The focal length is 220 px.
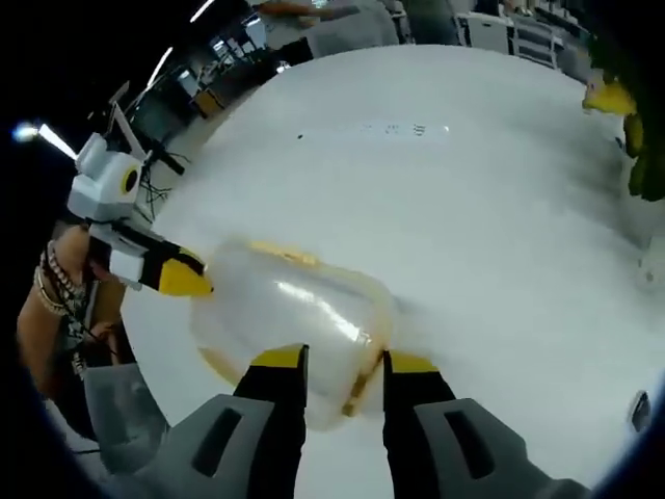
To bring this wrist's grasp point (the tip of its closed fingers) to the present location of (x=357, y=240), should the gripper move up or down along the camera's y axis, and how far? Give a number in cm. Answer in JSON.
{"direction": "up", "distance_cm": 6.8}

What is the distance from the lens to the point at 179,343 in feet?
0.847

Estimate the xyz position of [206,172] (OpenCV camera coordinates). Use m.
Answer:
(-0.346, -0.207, 0.459)

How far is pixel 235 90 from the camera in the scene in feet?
11.342

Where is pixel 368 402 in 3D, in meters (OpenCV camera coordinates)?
(0.024, 0.132, 0.160)

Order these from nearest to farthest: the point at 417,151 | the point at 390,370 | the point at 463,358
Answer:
the point at 390,370 < the point at 463,358 < the point at 417,151

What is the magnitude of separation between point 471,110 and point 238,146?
0.498 meters

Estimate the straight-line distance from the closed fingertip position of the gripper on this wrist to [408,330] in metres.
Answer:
0.068

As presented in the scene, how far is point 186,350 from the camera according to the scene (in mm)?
248

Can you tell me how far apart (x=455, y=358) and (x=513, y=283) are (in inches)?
3.42

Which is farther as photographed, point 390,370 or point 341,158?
point 341,158

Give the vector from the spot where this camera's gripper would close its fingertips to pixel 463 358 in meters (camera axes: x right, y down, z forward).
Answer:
(0.092, 0.033, 0.022)

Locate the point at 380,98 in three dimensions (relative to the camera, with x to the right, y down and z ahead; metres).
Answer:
(0.074, -0.290, 0.334)

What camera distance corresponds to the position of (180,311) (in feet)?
0.933

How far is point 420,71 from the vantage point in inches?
13.91

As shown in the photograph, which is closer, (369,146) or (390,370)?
(390,370)

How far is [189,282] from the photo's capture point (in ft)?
0.499

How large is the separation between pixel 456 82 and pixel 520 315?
17.11 inches

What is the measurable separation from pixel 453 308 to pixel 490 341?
0.048 metres

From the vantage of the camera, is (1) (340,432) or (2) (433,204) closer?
(1) (340,432)

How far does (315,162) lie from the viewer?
0.995 ft

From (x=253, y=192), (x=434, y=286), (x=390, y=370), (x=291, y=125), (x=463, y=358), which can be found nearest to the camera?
(x=390, y=370)

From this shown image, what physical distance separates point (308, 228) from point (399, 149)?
0.159m

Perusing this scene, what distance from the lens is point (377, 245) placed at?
218 millimetres

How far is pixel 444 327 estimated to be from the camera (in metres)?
0.166

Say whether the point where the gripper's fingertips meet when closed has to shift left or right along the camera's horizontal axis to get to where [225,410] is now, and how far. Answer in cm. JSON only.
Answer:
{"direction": "left", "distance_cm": 4.7}

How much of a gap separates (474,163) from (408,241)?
136 mm
